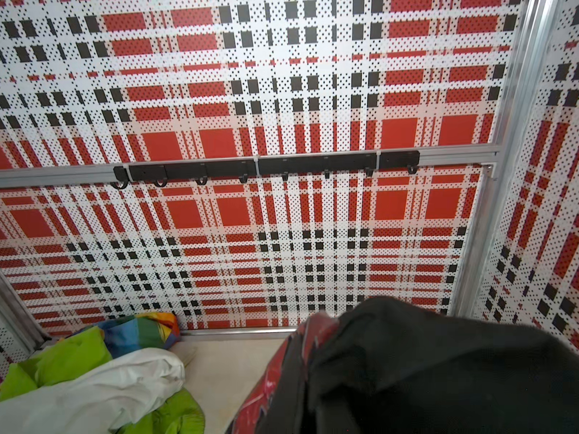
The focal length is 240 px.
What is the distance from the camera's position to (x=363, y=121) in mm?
460

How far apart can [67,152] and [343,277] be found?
26.29 inches

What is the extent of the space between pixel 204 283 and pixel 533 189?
757 mm

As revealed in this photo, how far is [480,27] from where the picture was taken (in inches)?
14.82

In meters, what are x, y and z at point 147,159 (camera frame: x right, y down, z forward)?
(-0.292, -0.114, 0.537)

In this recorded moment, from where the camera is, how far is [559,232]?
1.134 ft

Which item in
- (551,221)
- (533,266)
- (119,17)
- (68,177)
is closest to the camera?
(551,221)

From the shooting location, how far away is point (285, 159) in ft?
1.574

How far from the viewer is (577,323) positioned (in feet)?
1.066

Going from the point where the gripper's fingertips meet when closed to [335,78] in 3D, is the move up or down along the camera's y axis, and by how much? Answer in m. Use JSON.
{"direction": "up", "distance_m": 0.285}

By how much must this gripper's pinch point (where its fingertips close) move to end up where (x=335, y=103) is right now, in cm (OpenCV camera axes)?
(8.0, -25.0, 35.6)

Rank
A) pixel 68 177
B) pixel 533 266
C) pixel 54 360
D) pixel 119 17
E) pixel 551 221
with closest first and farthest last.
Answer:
pixel 551 221 < pixel 533 266 < pixel 119 17 < pixel 68 177 < pixel 54 360

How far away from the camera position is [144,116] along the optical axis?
1.632ft

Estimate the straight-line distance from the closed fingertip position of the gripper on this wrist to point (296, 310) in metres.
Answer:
0.652

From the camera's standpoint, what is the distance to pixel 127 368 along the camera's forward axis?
1.619 ft

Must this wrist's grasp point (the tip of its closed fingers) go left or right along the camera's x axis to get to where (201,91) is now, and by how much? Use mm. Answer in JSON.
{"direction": "left", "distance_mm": 169}

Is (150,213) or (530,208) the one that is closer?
(530,208)

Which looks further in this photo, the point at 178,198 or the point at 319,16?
the point at 178,198

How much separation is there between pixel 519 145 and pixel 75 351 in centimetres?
103.3

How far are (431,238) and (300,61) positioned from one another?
463mm

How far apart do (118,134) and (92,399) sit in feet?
1.465

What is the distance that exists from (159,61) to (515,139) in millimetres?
661

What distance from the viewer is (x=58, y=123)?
51.9 centimetres

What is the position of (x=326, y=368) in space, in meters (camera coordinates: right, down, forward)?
(0.012, 0.044, 0.075)

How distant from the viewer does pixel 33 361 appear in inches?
24.15

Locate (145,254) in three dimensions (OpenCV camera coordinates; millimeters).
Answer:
(-363, 90, 660)

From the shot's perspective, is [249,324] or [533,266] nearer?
[533,266]
